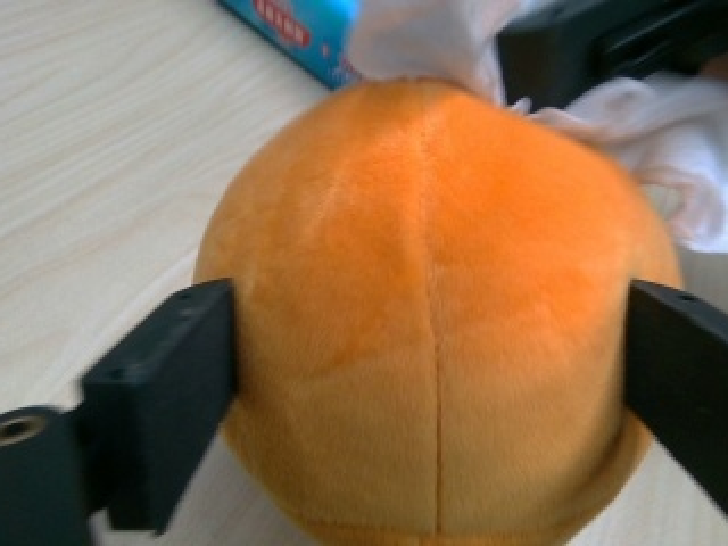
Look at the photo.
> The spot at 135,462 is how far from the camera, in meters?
0.062m.
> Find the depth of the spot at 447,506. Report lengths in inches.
3.0in.
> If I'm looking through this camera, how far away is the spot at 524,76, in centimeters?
10.5cm.
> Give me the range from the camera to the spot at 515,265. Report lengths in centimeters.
7.8cm.
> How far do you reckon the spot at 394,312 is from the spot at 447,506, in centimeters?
3.2cm.
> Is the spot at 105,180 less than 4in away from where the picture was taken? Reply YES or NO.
NO.
